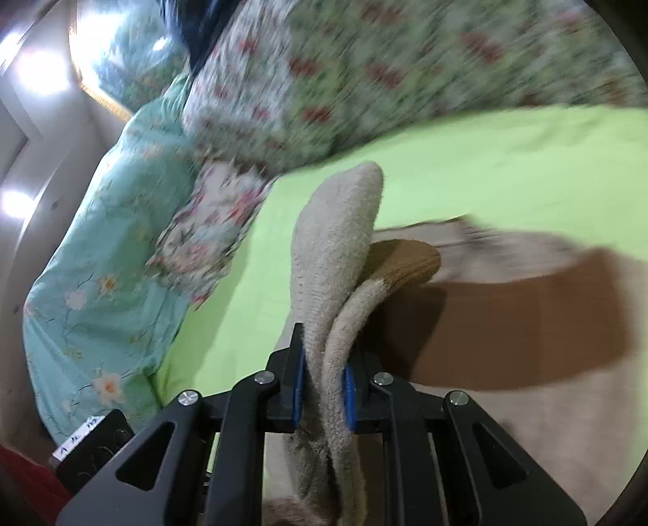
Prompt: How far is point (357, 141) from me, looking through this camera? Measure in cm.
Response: 39.8 cm from the camera.

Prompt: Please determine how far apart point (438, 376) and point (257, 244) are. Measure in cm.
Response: 45.9 cm or so.

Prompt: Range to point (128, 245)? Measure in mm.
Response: 523 mm or so.

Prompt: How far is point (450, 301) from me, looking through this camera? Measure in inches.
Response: About 6.6 in.

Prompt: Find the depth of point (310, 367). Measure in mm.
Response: It's about 87 mm away.

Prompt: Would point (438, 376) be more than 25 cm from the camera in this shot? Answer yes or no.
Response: No.

